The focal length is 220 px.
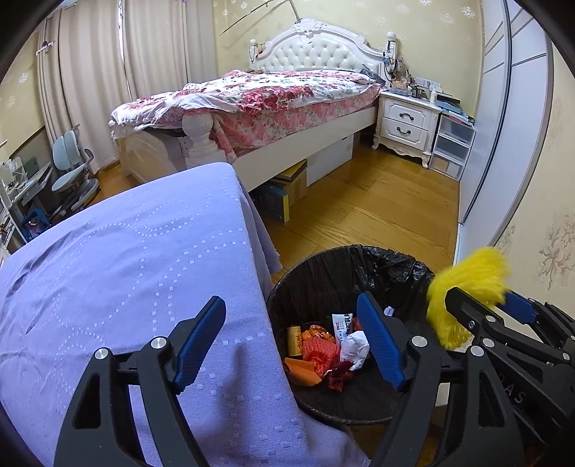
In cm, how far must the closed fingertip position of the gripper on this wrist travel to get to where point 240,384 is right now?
6.0

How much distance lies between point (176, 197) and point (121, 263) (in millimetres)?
109

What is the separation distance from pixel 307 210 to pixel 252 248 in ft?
3.252

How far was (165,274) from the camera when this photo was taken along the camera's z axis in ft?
0.532

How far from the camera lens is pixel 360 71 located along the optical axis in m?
1.511

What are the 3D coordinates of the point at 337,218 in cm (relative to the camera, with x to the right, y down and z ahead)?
(24.7, -11.9, 110.9)

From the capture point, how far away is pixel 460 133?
1199 mm

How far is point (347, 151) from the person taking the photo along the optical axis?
4.878ft

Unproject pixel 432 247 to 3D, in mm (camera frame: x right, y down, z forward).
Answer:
(724, 29, 945)

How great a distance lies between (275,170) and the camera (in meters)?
0.940

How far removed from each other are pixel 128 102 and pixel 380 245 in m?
2.985

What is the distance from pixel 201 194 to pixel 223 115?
0.473 m

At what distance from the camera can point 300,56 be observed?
5.965 ft

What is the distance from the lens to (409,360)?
6.4 centimetres

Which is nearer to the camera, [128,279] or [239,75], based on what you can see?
[128,279]

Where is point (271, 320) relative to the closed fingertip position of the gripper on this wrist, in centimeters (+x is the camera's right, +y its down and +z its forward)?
(-2.3, 7.0, 14.9)

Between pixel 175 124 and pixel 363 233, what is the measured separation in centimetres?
92.3

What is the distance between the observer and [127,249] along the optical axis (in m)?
0.187

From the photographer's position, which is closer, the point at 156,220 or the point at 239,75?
the point at 156,220

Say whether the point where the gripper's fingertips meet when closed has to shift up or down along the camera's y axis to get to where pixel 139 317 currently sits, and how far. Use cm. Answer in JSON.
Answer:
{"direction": "down", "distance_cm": 2.4}

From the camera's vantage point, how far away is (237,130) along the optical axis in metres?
0.649

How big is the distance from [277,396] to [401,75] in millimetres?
2333

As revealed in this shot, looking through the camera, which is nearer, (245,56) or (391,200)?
(391,200)

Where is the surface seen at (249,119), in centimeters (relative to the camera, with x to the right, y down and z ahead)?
(-13.7, -42.1, 66.7)

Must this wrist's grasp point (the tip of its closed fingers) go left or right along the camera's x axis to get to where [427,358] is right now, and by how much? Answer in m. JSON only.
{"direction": "right", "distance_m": 0.050}

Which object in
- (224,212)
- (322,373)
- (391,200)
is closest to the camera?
(224,212)

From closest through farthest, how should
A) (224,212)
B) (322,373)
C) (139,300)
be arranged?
(139,300) → (224,212) → (322,373)
